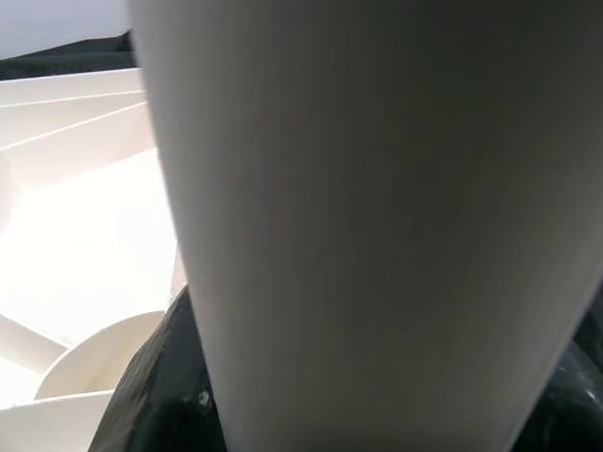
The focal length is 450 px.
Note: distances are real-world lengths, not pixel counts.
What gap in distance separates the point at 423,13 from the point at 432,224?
21mm

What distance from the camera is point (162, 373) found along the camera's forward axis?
6.1 centimetres

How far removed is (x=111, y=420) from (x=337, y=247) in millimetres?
40

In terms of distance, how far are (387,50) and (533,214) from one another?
0.024 meters

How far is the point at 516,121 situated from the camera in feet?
0.140

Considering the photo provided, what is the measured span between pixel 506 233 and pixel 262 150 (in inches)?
1.10

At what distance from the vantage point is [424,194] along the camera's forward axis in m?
0.046

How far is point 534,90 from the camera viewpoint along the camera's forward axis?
41 mm

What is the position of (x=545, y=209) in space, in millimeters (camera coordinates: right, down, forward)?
(26, -2, 48)

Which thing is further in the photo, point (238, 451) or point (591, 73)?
point (238, 451)

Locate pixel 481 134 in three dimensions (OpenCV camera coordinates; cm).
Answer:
(1.7, -0.9, 4.3)

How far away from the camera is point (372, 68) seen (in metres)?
0.040

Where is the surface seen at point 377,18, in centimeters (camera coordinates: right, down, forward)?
(0.7, -1.8, 3.9)

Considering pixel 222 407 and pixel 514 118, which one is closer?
pixel 514 118

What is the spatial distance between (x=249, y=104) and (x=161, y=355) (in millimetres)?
38

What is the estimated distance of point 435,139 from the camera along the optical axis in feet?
0.141

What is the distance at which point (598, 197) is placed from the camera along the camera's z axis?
0.050m

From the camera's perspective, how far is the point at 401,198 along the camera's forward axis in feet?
0.152

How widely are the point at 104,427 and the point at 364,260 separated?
43mm

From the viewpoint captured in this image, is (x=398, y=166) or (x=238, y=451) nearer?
(x=398, y=166)

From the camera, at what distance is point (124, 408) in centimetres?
6.0
